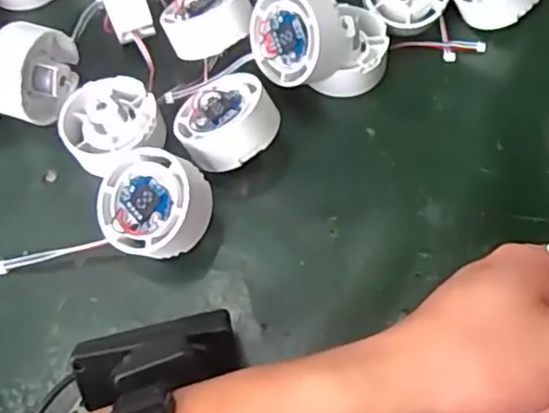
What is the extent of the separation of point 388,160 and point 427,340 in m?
0.156

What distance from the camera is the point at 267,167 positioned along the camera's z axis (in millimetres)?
384

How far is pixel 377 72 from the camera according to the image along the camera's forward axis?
0.407m

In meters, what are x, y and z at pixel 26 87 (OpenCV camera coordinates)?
(-0.140, -0.067, 0.386)

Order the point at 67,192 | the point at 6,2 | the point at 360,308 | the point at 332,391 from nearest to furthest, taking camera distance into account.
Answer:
the point at 332,391
the point at 360,308
the point at 67,192
the point at 6,2

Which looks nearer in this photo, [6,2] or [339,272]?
[339,272]

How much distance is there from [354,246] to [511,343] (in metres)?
0.125

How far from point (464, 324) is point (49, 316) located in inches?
8.42

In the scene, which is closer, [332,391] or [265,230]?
[332,391]

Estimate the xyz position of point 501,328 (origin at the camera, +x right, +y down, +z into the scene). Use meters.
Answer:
(0.084, 0.045, 0.241)

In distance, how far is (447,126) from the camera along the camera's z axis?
386 millimetres

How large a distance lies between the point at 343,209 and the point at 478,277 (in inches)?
4.71

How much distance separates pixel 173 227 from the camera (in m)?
0.330

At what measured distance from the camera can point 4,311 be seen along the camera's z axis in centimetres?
35.3

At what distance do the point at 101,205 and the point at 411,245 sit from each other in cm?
16.3

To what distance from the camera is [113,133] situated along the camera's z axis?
1.242 feet

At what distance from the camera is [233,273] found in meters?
0.355

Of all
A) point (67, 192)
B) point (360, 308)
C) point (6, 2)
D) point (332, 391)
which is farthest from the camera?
point (6, 2)

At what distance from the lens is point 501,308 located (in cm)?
24.5

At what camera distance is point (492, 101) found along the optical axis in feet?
1.285

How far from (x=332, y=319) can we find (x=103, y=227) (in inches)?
4.97

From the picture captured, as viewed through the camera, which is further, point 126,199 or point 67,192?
point 67,192

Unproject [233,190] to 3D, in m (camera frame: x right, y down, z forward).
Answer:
(-0.023, -0.009, 0.377)
